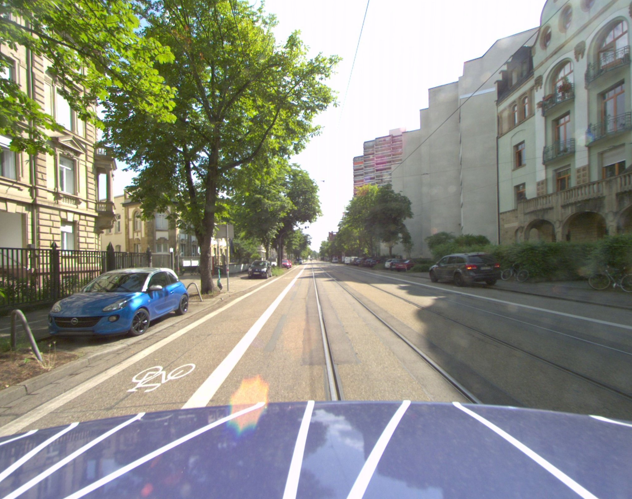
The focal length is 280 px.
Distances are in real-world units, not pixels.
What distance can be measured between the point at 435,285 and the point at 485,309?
7657 millimetres

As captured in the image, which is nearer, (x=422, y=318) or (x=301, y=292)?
(x=422, y=318)

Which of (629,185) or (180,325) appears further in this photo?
(629,185)

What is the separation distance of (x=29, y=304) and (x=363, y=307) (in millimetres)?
10872

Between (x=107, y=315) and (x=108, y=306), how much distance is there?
0.22m

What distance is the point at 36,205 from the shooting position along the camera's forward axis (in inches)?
578

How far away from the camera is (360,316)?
26.3 feet

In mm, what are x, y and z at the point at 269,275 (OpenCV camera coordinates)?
(-4176, 2374, 25100)

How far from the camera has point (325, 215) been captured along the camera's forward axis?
37.6 meters

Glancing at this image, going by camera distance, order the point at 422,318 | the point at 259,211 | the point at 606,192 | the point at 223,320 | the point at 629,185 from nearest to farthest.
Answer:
1. the point at 422,318
2. the point at 223,320
3. the point at 629,185
4. the point at 606,192
5. the point at 259,211

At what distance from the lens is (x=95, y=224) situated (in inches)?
747

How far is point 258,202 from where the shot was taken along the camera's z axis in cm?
2800

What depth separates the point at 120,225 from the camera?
32.1 m

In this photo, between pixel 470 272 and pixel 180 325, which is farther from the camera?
pixel 470 272

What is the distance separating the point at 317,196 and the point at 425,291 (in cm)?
2734

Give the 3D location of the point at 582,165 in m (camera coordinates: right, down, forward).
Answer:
(16.39, -5.09, 17.84)

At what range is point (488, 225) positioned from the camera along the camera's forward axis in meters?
31.8

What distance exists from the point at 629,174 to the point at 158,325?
2097cm

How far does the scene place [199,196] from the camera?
49.9ft

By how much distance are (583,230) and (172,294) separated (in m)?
23.0

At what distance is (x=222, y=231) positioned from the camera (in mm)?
14394

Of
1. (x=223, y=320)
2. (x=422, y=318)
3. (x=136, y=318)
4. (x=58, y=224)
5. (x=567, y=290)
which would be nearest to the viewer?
(x=136, y=318)

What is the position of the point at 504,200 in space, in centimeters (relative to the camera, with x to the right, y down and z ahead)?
(1685, -434, 2573)
